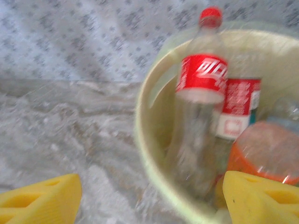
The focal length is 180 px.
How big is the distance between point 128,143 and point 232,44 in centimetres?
36.3

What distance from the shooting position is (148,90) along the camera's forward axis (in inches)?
9.78

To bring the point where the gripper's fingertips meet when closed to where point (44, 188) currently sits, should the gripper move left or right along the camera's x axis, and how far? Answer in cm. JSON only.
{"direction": "left", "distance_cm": 4.4}

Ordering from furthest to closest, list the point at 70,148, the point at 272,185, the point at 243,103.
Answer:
the point at 70,148 > the point at 243,103 > the point at 272,185

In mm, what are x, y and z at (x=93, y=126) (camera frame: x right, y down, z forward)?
(-173, 46, 562)

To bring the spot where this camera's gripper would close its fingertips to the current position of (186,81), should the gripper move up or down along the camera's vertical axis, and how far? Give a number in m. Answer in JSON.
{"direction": "up", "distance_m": 0.073}

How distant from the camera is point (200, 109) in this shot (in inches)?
8.80

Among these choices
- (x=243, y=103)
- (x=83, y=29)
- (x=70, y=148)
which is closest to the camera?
(x=243, y=103)

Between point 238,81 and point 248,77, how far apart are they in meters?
0.012

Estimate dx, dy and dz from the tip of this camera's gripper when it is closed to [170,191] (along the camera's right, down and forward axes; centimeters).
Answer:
(1.8, 3.9, 7.8)

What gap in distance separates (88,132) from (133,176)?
198 mm

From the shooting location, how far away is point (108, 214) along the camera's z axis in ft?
1.428

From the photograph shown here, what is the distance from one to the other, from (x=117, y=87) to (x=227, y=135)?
446mm

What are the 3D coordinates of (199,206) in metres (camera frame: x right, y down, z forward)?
(0.045, 0.085, 0.163)

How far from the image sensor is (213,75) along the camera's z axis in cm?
21.3

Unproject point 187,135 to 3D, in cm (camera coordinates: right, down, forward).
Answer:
(4.5, 2.8, 21.8)

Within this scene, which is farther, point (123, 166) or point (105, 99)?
point (105, 99)

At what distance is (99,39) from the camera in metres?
0.491

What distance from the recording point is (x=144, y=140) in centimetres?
19.9

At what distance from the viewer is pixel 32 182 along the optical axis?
19.55 inches

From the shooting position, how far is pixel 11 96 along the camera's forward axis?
0.671 m

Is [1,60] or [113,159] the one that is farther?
[1,60]

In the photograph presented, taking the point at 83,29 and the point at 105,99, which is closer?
the point at 83,29

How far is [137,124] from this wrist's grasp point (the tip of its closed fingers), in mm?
119

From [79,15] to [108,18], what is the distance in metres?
0.071

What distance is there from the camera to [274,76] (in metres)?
0.290

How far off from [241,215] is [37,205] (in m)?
0.080
